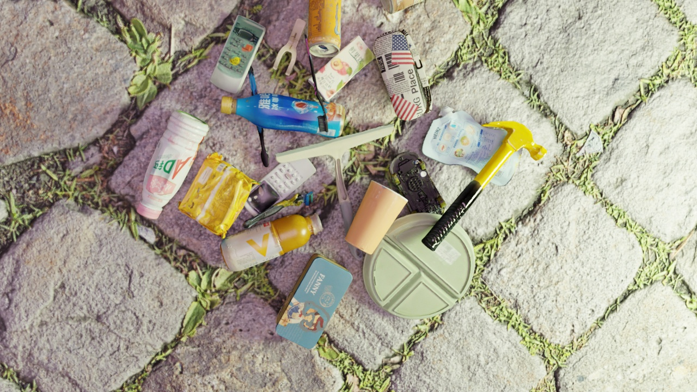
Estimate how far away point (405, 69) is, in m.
0.885
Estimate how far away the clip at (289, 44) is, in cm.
90.8
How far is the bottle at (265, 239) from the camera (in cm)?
93.3
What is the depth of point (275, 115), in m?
0.871
